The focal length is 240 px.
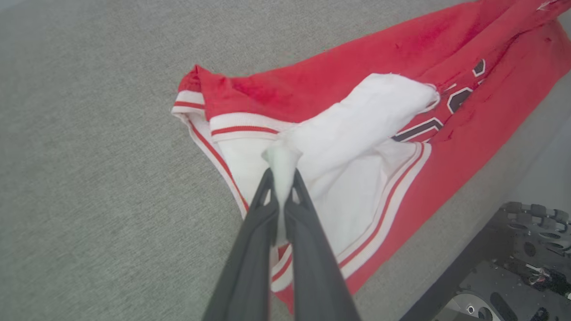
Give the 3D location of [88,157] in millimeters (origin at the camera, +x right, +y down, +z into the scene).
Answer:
(-155, -2, 188)

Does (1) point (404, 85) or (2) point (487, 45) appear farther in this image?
(2) point (487, 45)

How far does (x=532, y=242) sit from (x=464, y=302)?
6.78 inches

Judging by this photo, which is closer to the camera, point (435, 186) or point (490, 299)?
point (435, 186)

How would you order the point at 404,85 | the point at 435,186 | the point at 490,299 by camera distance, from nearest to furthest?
the point at 404,85 → the point at 435,186 → the point at 490,299

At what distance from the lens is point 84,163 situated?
0.186 m

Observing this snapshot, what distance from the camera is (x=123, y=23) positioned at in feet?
0.784

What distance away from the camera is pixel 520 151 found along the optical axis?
0.228 m

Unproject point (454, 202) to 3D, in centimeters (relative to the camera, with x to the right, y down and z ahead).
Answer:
(15.0, 3.7, 20.4)

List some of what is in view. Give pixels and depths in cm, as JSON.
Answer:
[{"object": "white sleeve", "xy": [367, 110], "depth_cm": 14.9}]

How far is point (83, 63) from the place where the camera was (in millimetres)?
220

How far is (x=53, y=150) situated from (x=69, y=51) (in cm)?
10.8

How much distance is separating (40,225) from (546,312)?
72.8 cm

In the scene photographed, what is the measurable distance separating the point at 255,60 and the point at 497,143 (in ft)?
0.806

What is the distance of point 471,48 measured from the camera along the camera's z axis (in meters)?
0.233

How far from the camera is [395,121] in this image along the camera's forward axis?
0.481 ft

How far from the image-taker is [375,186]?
0.187 metres

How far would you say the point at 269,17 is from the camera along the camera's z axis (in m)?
0.243
